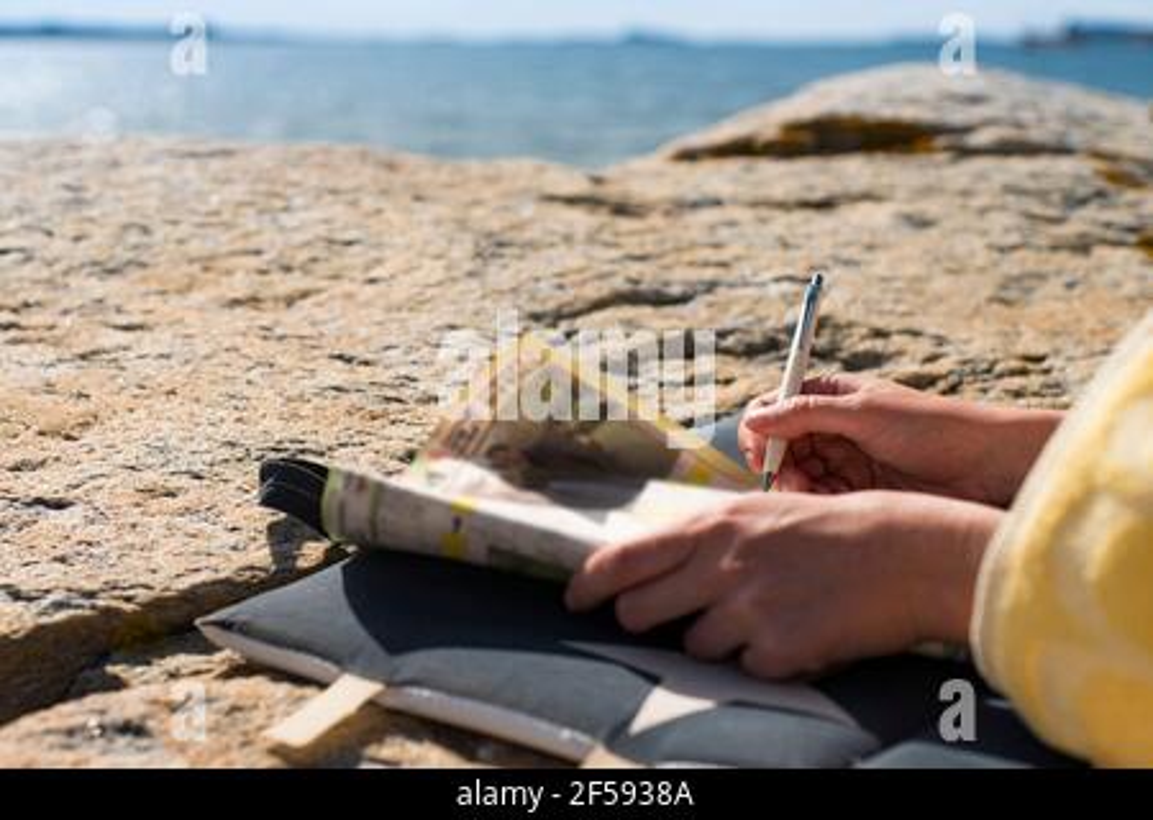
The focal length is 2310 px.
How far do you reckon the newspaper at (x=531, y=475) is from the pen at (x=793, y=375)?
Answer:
0.7 ft
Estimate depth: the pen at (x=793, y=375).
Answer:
4.7 ft
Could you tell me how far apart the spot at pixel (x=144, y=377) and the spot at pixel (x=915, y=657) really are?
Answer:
2.7 ft
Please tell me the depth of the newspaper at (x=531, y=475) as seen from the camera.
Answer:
4.4 ft
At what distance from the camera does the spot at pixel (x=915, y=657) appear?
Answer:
4.0 ft
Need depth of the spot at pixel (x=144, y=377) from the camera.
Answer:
6.0 ft
